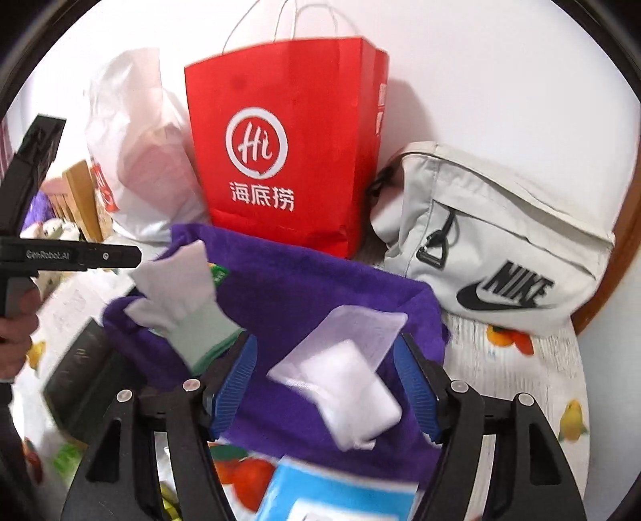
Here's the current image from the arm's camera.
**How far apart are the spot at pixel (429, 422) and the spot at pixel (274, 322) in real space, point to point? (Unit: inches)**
8.2 in

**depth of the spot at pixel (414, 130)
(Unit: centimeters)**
28.3 cm

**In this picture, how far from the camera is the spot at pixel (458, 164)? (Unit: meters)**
0.199 m

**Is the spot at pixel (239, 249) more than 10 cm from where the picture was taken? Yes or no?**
Yes

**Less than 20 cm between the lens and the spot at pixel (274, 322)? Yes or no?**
No

